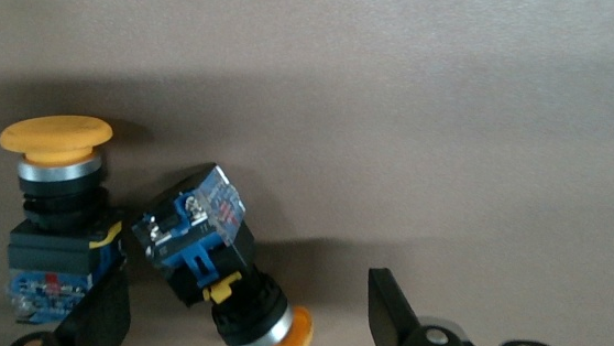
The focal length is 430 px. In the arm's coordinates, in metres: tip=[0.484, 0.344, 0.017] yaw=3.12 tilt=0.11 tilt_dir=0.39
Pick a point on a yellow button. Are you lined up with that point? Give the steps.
Yellow button: pixel (225, 281)
Going straight down, the gripper lands at: (248, 279)
Error right in the image ≈ -0.005 m
Error up in the image ≈ 0.007 m
Image right, in the arm's axes = (cos(yaw), sin(yaw)) = (cos(3.12), sin(3.12)) = (-1.000, 0.022)
Image up, in the arm's axes = (-sin(yaw), cos(yaw)) = (-0.022, -1.000)
Move = error right * image right + error up * image up = -0.005 * (-1.000, 0.022) + 0.007 * (-0.022, -1.000) = (0.005, -0.007) m
New position = tip + move = (0.484, 0.344) + (0.005, -0.007) = (0.489, 0.337) m
Distance to move = sqrt(0.005^2 + (-0.007)^2) = 0.009 m
Lined up (within 0.02 m)? 0.009 < 0.02, so yes
